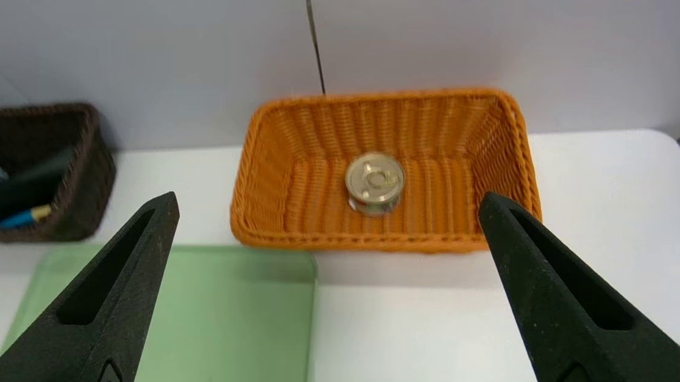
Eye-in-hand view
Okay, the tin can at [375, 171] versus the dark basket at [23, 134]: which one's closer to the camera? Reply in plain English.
From the camera's viewpoint, the closer of the tin can at [375, 171] and the dark basket at [23, 134] is the tin can.

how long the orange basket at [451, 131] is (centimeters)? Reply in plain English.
Physically, the orange basket at [451, 131] is about 29.5 cm in length.

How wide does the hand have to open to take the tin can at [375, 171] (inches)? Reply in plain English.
The real-world width of the tin can at [375, 171] is close to 2.5 in.

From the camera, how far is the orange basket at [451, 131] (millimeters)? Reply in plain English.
The orange basket at [451, 131] lies at roughly 463 mm from the camera.

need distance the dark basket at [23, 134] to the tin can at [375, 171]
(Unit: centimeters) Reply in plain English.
From the dark basket at [23, 134] to the tin can at [375, 171] it is 51.1 cm.

